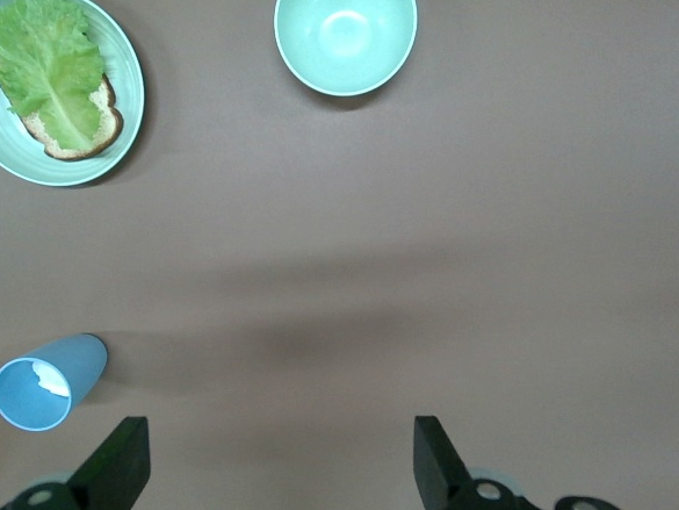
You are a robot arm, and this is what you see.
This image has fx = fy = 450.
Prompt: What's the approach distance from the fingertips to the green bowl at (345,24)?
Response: 32.4 cm.

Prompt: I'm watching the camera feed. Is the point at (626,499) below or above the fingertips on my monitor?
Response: Below.

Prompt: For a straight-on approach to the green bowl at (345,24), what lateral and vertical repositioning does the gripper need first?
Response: 4.5 cm to the right / 27.4 cm up.

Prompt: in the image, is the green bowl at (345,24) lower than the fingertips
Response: No.

